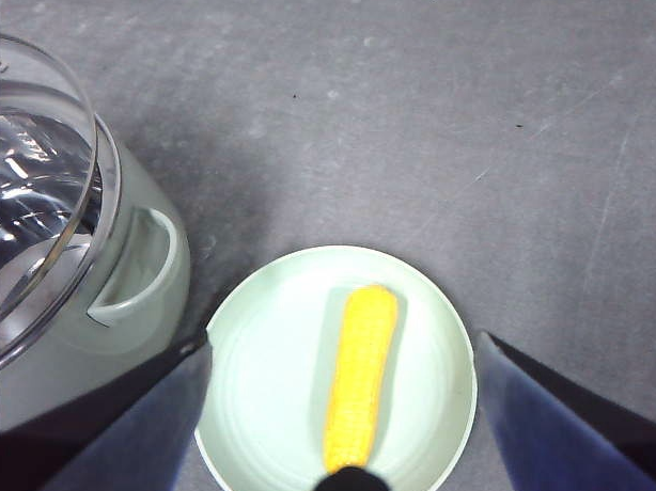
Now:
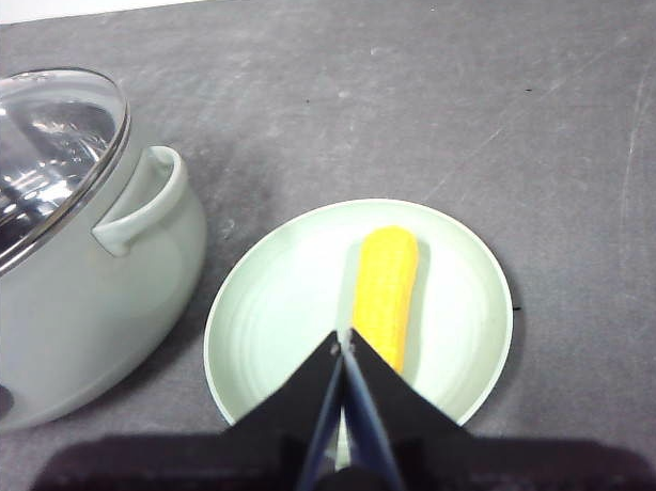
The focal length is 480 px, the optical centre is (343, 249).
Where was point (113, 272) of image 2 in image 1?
[106, 341]
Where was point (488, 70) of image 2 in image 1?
[483, 93]
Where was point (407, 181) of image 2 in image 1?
[391, 218]
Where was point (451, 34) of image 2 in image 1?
[450, 36]
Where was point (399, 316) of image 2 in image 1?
[376, 388]
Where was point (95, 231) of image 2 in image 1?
[92, 312]
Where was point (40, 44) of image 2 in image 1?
out of view
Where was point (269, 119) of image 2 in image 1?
[253, 112]
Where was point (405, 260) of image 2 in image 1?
[386, 329]
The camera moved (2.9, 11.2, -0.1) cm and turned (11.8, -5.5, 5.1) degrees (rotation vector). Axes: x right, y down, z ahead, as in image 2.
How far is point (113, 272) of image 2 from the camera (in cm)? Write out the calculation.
Match in image 1: (106, 341)
Lens distortion: small
Without the rotation = (106, 341) rotated by (-11.8, 5.5, -5.1) degrees = (161, 463)
Parallax in y = 463 - 272 = 191 px
Pixels from centre = 463 - 249 = 214 px
Depth = (focal length * move down - pixels from centre * move ahead) / parallax = (480 * 11.2 - 214 * (-0.1)) / 191 = (5376 - (-21.4)) / 191 = 5397.4 / 191 = 28.3 cm
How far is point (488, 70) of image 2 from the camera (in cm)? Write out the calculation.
Match in image 1: (483, 93)
Lens distortion: small
Without the rotation = (483, 93) rotated by (-11.8, 5.5, -5.1) degrees = (517, 180)
Parallax in y = 180 - 70 = 110 px
Pixels from centre = 180 - 249 = -69 px
Depth = (focal length * move down - pixels from centre * move ahead) / parallax = (480 * 11.2 - (-69) * (-0.1)) / 110 = (5376 - 6.9) / 110 = 5369.1 / 110 = 48.8 cm
